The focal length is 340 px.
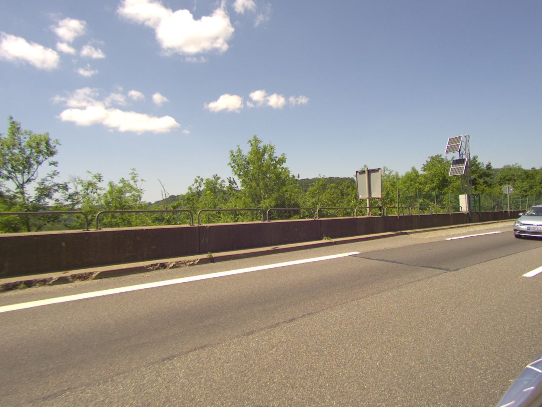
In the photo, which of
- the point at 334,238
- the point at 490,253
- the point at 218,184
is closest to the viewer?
the point at 490,253

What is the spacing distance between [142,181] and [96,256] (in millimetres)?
8163

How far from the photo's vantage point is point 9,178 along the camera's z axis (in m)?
16.5

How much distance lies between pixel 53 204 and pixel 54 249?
13.1m

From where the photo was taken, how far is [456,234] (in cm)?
1507

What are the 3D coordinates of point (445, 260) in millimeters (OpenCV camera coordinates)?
(4455, 1400, 8639)

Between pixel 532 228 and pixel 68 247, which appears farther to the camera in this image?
pixel 532 228

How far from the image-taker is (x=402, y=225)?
16.2 meters

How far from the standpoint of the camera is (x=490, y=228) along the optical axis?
18.6 meters

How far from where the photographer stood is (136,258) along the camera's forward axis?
753cm

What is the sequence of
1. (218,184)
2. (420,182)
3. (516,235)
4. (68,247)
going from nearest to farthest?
(68,247), (516,235), (218,184), (420,182)

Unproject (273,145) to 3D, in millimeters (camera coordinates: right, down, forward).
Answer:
(132, -3031, 18307)

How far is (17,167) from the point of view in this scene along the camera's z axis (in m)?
18.2

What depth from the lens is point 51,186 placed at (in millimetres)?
18188

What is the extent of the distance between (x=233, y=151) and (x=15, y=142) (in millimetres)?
11639

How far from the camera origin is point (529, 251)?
33.6ft

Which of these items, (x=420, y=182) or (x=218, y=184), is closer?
(x=218, y=184)

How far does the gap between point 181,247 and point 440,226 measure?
15.4 meters

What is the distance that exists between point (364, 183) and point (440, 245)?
4.76m

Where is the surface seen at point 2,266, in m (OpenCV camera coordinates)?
(-4.76, 1.07, 5.92)

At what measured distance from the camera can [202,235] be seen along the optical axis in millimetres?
8728

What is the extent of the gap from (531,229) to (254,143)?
12676 mm

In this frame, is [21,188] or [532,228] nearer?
[532,228]
